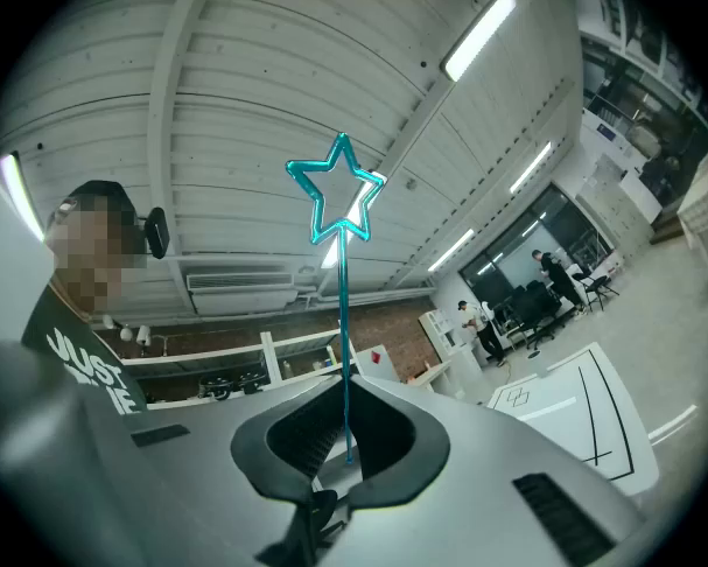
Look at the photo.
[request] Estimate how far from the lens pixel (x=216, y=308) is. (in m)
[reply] roughly 1.984 m
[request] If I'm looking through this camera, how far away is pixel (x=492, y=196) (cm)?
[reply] roughly 296.4 cm
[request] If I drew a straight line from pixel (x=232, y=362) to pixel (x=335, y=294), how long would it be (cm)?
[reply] roughly 234.8 cm
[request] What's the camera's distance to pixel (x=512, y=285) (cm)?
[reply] roughly 378.0 cm
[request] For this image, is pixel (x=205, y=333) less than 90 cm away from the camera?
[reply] no
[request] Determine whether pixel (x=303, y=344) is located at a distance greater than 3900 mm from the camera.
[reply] no
